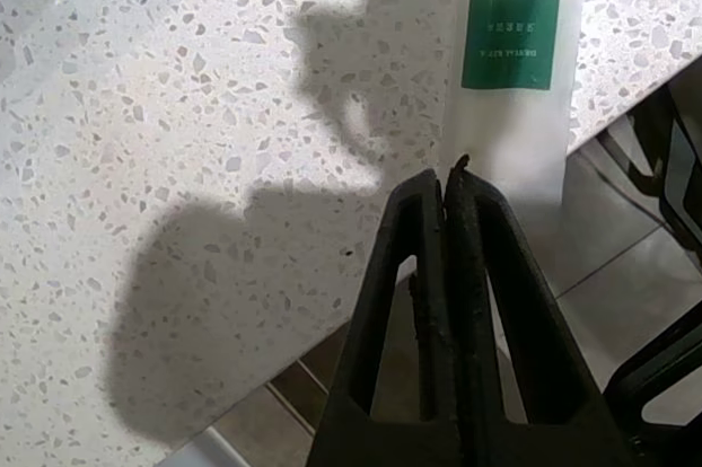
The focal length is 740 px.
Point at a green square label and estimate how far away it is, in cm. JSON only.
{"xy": [510, 16], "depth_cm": 21.0}
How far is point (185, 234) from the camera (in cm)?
25.2
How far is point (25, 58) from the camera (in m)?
0.239
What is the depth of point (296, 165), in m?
0.241
